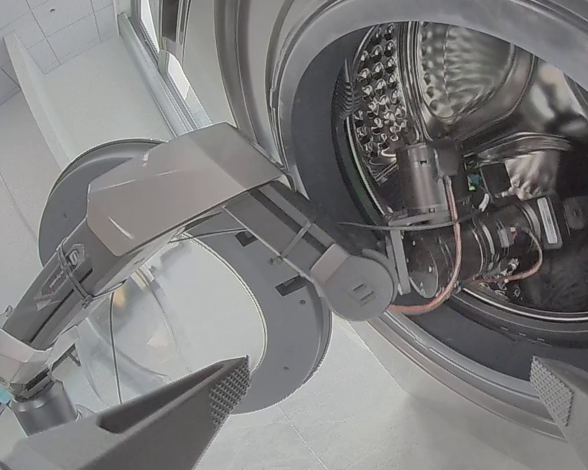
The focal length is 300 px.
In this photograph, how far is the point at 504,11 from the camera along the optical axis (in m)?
0.06

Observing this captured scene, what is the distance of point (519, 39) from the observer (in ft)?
0.19

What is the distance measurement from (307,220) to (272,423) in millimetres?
741

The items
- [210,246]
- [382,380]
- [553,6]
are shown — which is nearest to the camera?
[553,6]

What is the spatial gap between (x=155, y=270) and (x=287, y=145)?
23.0 cm

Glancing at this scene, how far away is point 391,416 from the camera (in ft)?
1.87

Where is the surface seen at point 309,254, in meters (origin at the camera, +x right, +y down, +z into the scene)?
(0.011, 0.014, 0.227)

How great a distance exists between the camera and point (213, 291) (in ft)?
1.21

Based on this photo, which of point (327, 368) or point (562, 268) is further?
point (327, 368)

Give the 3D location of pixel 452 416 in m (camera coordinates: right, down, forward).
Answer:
(0.249, 0.320, 0.430)

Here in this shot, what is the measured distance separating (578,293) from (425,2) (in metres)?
0.35

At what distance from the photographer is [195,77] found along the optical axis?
330 mm

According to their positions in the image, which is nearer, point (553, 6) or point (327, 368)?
point (553, 6)

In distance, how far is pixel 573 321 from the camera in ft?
0.61

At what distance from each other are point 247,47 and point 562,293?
400mm

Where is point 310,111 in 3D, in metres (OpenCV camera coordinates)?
(0.010, -0.095, 0.225)

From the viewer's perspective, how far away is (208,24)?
0.702ft

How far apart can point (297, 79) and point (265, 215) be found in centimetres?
9.9

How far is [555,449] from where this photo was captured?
8.10 inches

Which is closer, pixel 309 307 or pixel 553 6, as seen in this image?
pixel 553 6

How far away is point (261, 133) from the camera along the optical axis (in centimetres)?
28.4

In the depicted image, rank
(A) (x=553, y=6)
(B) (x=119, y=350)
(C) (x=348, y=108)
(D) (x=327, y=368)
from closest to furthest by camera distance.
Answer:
(A) (x=553, y=6), (C) (x=348, y=108), (B) (x=119, y=350), (D) (x=327, y=368)

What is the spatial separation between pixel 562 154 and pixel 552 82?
0.325ft
